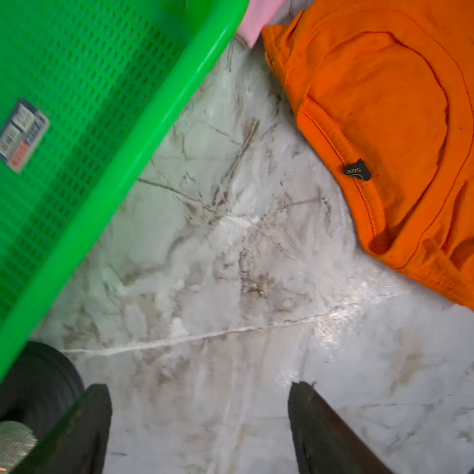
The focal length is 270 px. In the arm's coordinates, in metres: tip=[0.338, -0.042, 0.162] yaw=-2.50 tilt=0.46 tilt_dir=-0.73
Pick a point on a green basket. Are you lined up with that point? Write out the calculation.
Green basket: at (108, 210)
Spot straight below the gripper: (218, 300)
Error right in the image ≈ -0.060 m
Error up in the image ≈ 0.068 m
Image right, in the arm's axes = (cos(yaw), sin(yaw)) = (cos(-2.50), sin(-2.50)) = (-0.801, -0.598)
Image up, in the arm's axes = (-sin(yaw), cos(yaw)) = (0.598, -0.801)
Move = error right × image right + error up × image up = -0.060 × (-0.801, -0.598) + 0.068 × (0.598, -0.801) = (0.089, -0.019) m
Target = tip + move = (0.338, -0.042) + (0.089, -0.019) = (0.427, -0.061) m
Length of the move = √(0.089² + (-0.019)²) = 0.091 m
Lined up (within 0.02 m)? 0.091 ≥ 0.02, so no
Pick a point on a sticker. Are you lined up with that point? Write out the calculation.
Sticker: at (19, 135)
Spot straight below the gripper: (218, 300)
Error right in the image ≈ -0.179 m
Error up in the image ≈ 0.141 m
Image right, in the arm's axes = (cos(yaw), sin(yaw)) = (cos(-2.50), sin(-2.50)) = (-0.801, -0.598)
Image up, in the arm's axes = (-sin(yaw), cos(yaw)) = (0.598, -0.801)
Move = error right × image right + error up × image up = -0.179 × (-0.801, -0.598) + 0.141 × (0.598, -0.801) = (0.228, -0.006) m
Target = tip + move = (0.338, -0.042) + (0.228, -0.006) = (0.566, -0.048) m
Length of the move = √(0.228² + (-0.006)²) = 0.228 m
Lined up (within 0.02 m)? 0.228 ≥ 0.02, so no
